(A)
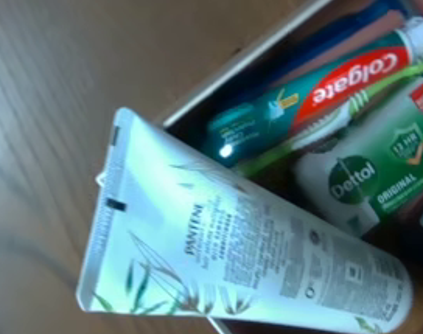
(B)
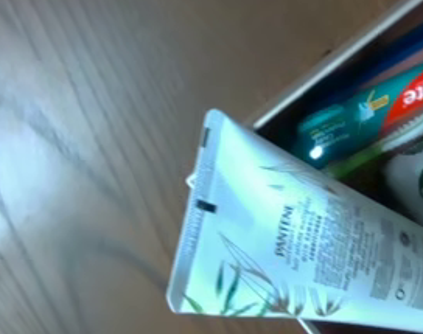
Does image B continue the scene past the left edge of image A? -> yes
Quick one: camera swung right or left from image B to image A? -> right
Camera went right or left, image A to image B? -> left
